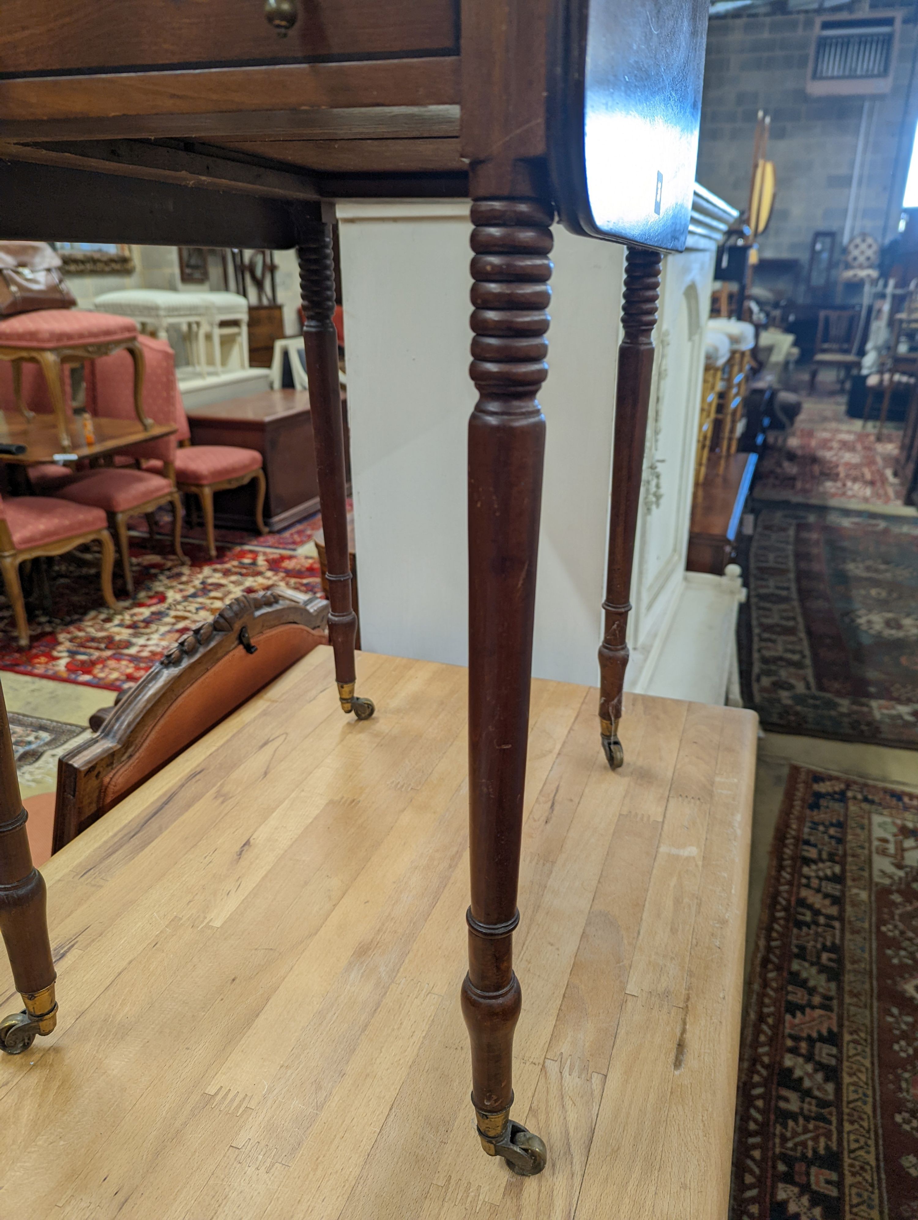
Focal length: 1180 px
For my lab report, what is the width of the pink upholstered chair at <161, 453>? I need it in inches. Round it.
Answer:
About 17 inches.
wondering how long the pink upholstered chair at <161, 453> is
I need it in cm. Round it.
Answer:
About 94 centimeters.
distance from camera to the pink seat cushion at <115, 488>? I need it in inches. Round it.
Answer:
About 157 inches.
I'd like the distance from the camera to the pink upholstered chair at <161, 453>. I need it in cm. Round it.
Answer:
About 432 centimeters.
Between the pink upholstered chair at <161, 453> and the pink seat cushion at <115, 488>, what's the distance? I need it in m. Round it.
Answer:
About 0.37 meters.
